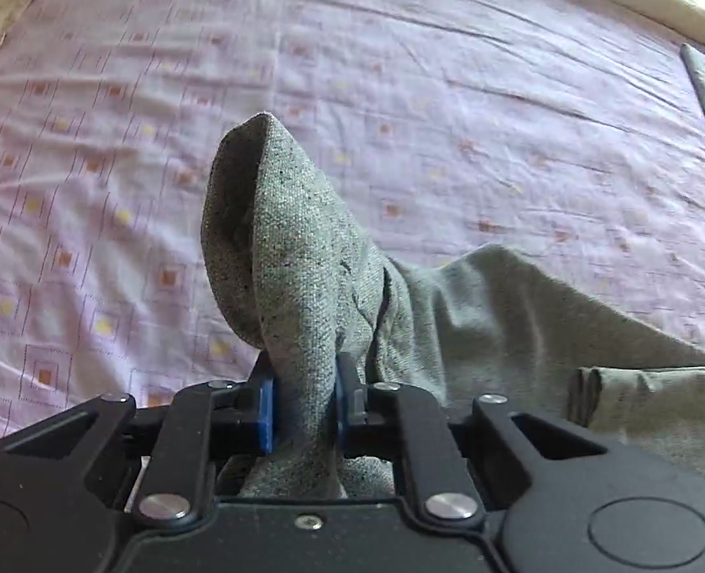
Need to know the nearer one: pixel <161, 357> or pixel <196, 74>. Answer: pixel <161, 357>
What's the distance to pixel <91, 180> from the camera position (cm)? Answer: 33.4 centimetres
Where along the depth axis is pixel <85, 420>, counting from the camera (cm)? Answer: 8.4 centimetres
is pixel <461, 64> more distant from the lens than pixel <168, 166> Answer: yep
Pixel <442, 195> is how far from the camera (cm)? Answer: 40.3 centimetres
Pixel <461, 64> and pixel <196, 74>: distance (cm)? Answer: 28.5 centimetres
Determine the distance from pixel <442, 195> to pixel <91, 180>. [cm] Answer: 28.6 centimetres
